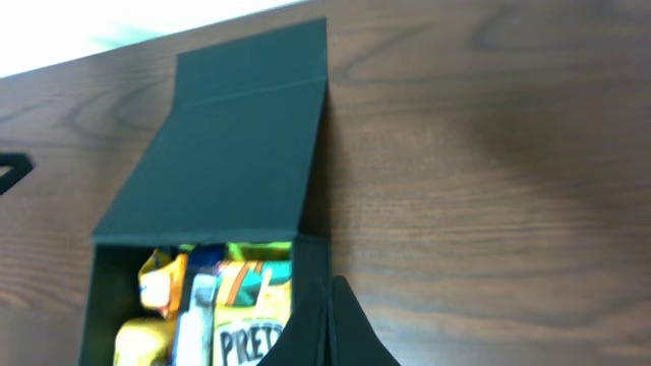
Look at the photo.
The point at x=256, y=248 has a depth from the camera of 28.9 centimeters.
A straight line from the point at x=450, y=92 to the point at x=509, y=90 would be 4.8 centimeters long.
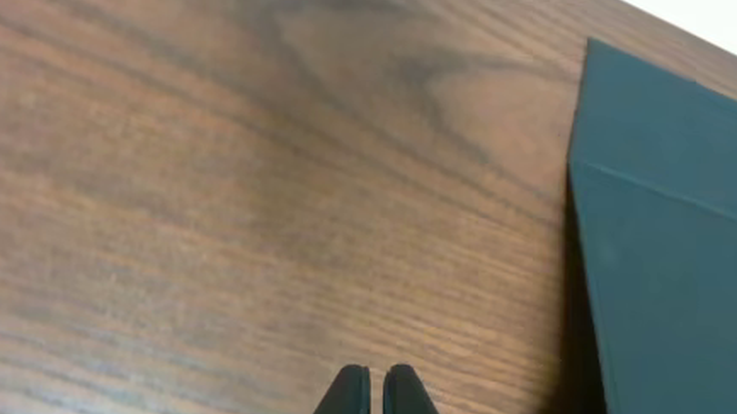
The point at x=217, y=161 has a depth from the camera of 26.0 centimeters.
A straight line from the point at x=227, y=113 to the point at x=72, y=183 would be 7.4 centimeters long.
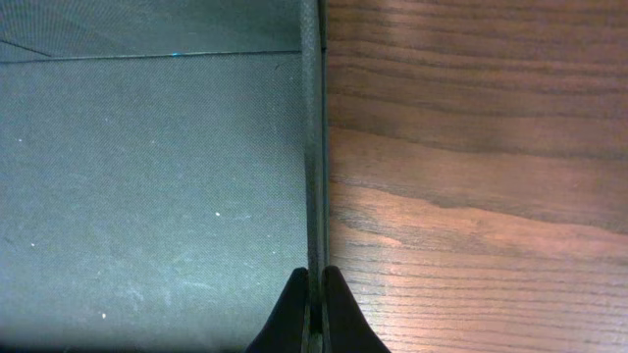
The point at x=600, y=242 has a depth from the camera of 14.7 centimeters.
A straight line from the point at x=375, y=242 to the point at x=600, y=242 would be 10.4 centimeters long.
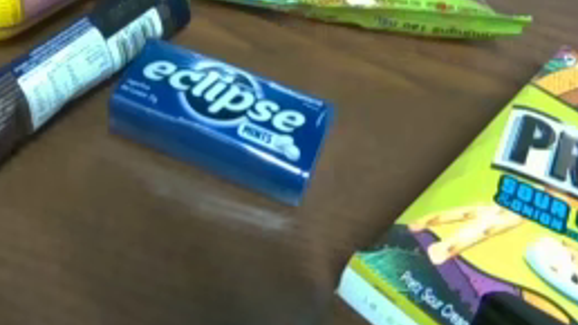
The point at x=343, y=19 has a depth from the camera of 33.2 centimeters.
A straight line from the point at x=317, y=191 to the point at x=384, y=19 would be 9.3 centimeters long.
